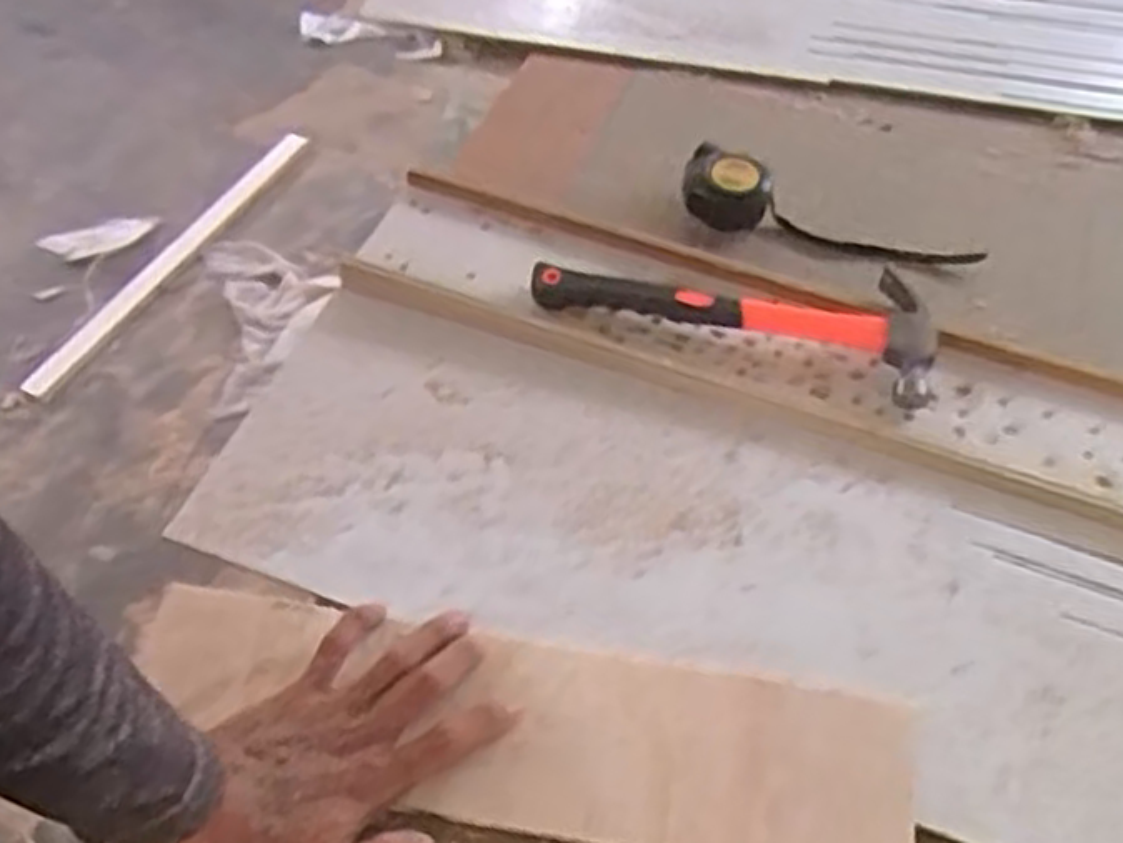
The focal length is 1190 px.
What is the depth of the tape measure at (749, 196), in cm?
85.9
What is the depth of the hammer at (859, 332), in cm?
80.2
